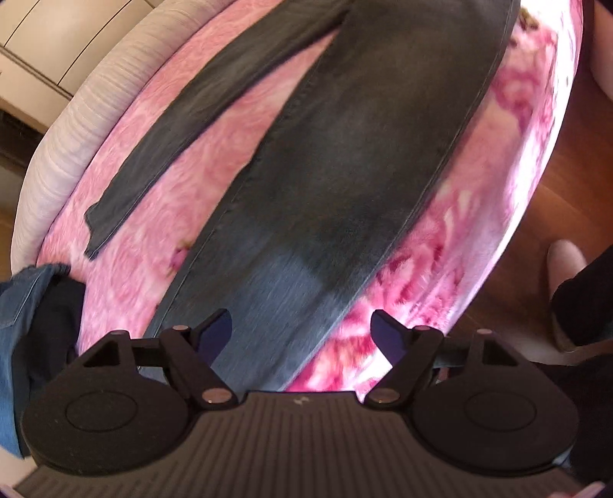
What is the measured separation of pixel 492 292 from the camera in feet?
1.723

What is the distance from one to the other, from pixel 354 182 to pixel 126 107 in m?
0.692

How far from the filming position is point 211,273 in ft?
0.813

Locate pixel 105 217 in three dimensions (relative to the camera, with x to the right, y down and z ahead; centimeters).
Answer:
(-34.7, -5.6, 41.2)

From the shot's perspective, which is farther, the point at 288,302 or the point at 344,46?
the point at 344,46

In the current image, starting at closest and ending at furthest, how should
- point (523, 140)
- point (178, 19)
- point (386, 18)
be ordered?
point (523, 140) → point (386, 18) → point (178, 19)

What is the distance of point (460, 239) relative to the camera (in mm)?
187

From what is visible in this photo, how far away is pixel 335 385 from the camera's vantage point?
186 mm

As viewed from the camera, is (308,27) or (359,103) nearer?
(359,103)

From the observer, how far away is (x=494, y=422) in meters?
0.042

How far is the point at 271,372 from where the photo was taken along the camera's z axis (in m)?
0.194

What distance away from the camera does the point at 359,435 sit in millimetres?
47

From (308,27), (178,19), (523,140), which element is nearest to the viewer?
(523,140)

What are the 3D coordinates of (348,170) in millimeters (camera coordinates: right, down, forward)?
(35, -63, 220)

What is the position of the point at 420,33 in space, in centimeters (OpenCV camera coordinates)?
(13.1, -24.3, 23.3)

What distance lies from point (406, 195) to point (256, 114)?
0.686 feet

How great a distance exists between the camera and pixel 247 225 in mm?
247

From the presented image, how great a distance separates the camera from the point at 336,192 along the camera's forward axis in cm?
21.8

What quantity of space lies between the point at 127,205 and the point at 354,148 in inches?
13.93

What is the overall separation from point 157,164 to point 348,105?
0.293m

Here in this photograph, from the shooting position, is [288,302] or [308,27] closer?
[288,302]

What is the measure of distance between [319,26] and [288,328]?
389 mm

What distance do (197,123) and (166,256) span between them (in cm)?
19.6
